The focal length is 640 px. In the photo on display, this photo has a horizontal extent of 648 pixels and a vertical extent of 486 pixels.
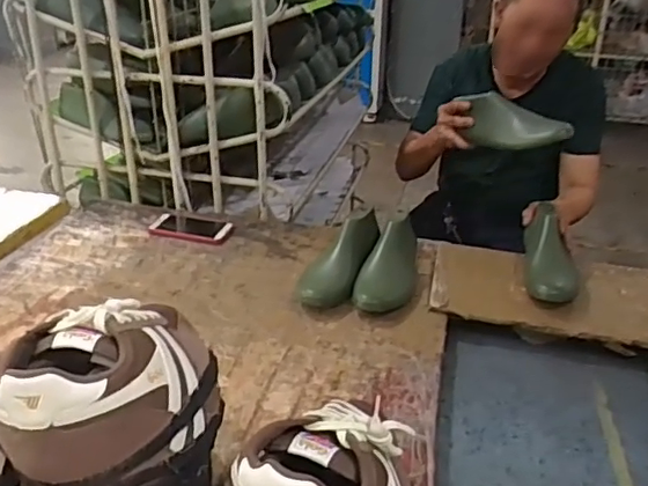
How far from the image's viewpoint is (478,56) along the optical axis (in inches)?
58.70

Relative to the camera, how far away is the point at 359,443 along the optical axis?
0.53m

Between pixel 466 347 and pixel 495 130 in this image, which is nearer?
pixel 466 347

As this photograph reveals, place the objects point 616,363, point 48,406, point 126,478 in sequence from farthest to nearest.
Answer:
point 616,363 > point 126,478 > point 48,406

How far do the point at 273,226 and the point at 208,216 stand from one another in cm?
14.5

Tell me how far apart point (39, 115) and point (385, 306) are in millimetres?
886

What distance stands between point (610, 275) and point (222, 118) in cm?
81.3

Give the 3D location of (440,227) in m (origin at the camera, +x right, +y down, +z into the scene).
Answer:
(0.304, -0.041, 1.681)

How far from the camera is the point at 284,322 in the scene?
102.4 cm

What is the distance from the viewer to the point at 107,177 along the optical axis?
142.9 centimetres

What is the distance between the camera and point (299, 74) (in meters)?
1.48

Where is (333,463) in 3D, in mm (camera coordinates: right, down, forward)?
(8, 184, 535)

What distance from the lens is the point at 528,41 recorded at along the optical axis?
1.39 meters

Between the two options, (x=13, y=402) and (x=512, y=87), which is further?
(x=512, y=87)

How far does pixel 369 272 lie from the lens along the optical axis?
1.09m

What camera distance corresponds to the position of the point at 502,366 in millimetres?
1011

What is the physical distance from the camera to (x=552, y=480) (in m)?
0.80

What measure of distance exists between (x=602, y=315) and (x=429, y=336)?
301mm

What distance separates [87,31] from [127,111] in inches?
7.04

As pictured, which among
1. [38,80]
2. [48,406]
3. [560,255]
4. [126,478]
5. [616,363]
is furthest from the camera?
[38,80]

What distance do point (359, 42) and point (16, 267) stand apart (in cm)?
127.5

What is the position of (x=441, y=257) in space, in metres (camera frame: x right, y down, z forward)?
(0.222, 0.027, 1.215)
